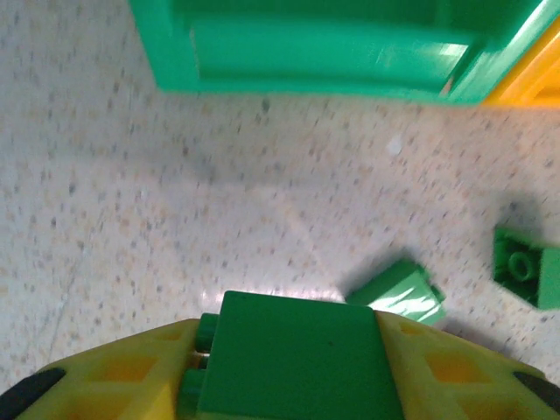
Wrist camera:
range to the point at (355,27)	10.6 centimeters.
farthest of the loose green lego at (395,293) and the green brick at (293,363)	The loose green lego.
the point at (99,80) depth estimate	14.3 centimeters.
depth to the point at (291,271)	17.2 centimeters.
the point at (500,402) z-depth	5.5 centimeters.
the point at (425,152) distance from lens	16.3 centimeters.
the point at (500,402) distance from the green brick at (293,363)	3.8 centimeters.
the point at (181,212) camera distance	16.0 centimeters.
